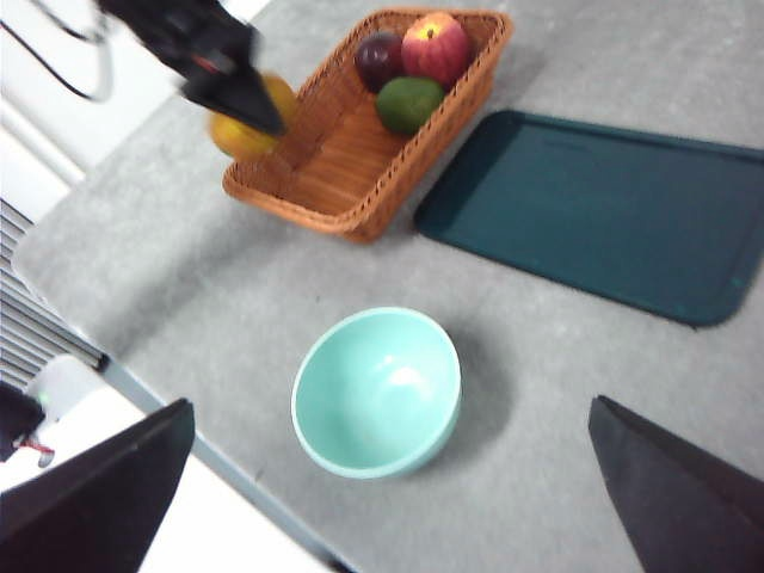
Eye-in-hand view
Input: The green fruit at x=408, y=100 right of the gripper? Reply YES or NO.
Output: YES
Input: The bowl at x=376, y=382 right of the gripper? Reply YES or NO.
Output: NO
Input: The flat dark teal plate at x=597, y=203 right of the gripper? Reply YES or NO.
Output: YES
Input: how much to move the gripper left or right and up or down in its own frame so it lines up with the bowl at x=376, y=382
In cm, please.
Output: The gripper should go 1.2 cm to the left and 15.3 cm down.
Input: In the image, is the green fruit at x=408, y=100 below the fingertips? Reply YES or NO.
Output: NO.
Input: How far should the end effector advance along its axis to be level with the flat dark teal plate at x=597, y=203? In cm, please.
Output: About 33.0 cm along the axis.
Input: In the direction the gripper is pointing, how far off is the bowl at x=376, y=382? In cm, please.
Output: It's 26.3 cm.
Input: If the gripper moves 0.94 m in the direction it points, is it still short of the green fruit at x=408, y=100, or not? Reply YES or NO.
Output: NO
